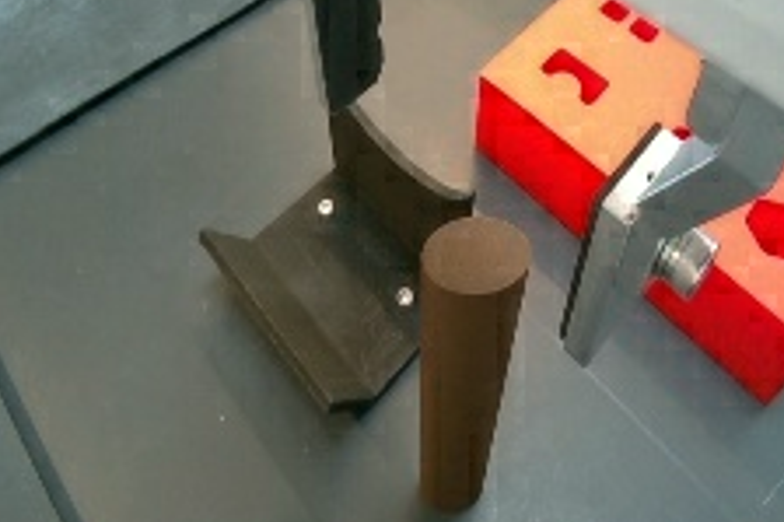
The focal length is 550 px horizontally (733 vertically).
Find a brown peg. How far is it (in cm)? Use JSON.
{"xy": [474, 268], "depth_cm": 17.0}
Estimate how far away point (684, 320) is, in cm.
33.2
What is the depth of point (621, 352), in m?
0.329
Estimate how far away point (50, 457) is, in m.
0.294
